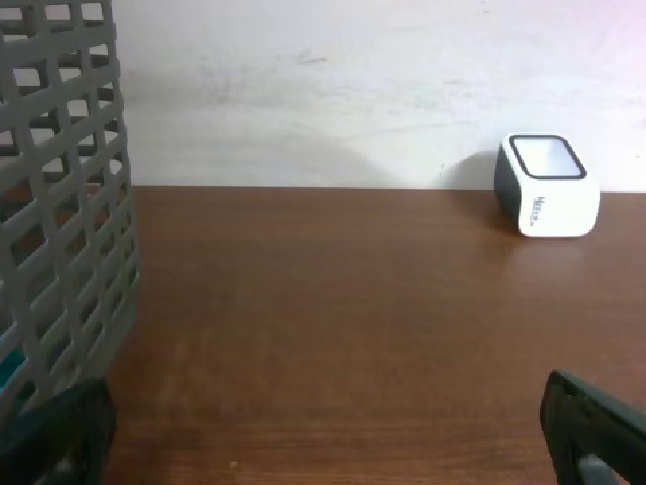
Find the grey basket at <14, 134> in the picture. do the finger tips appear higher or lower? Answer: lower
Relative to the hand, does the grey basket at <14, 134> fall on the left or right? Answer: left
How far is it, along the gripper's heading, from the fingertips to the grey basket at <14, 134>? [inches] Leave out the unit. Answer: 4.8
